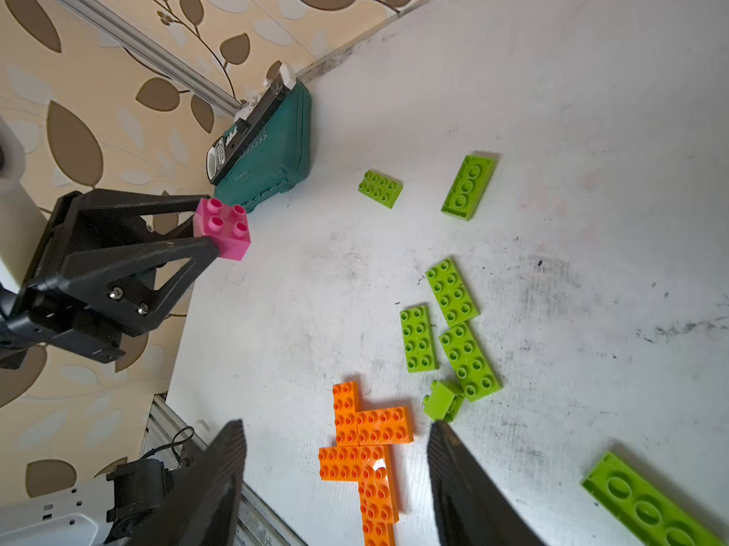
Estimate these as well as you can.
- Would the pink brick at pixel (220,222) remain out ahead of the end effector after it moves 0.3m forward? Return JSON.
- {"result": false}
- i need the depth for the green brick at pixel (475,171)
Report lengths in meters. Return JSON.
- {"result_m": 0.331}
- how far ahead along the gripper direction is the orange brick at pixel (381,425)
Report lengths in meters. Return JSON.
- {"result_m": 0.160}
